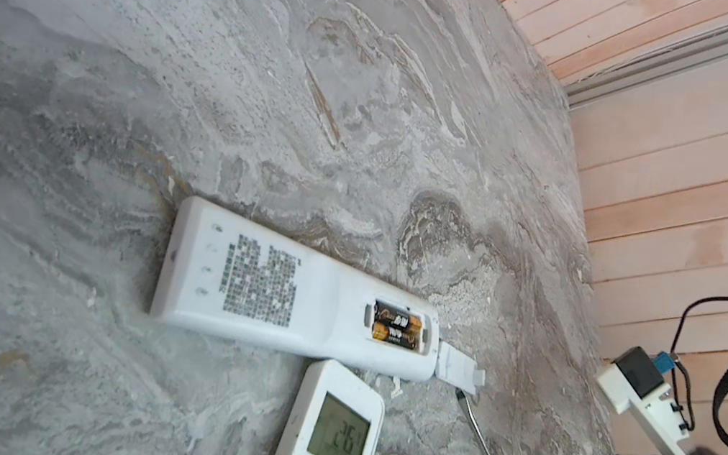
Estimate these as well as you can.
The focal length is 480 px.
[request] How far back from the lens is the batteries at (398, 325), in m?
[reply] 0.298 metres.
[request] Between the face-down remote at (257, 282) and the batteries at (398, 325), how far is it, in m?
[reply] 0.102 metres.
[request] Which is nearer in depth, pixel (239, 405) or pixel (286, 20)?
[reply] Pixel (239, 405).
